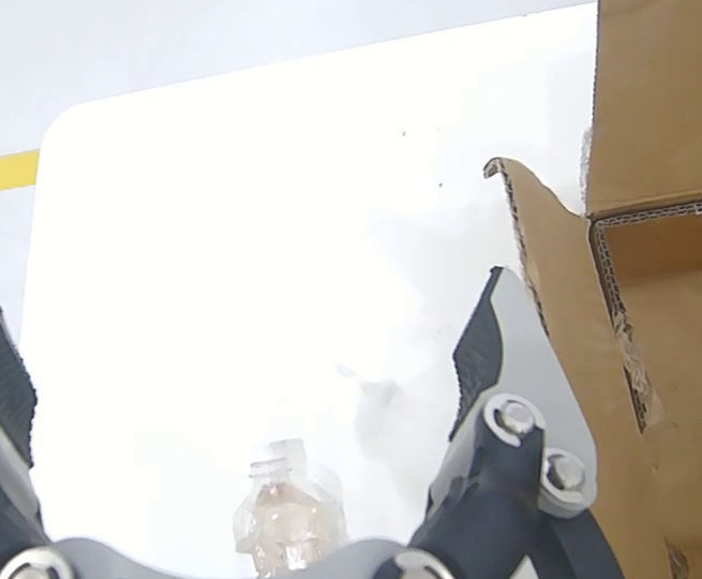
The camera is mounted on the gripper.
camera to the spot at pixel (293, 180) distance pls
44.2 centimeters.
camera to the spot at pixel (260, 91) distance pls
46.1 centimeters.
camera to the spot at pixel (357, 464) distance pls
39.8 centimeters.
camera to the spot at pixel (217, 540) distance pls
39.5 centimeters.
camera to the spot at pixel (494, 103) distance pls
43.7 centimeters.
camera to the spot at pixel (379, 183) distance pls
43.5 centimeters.
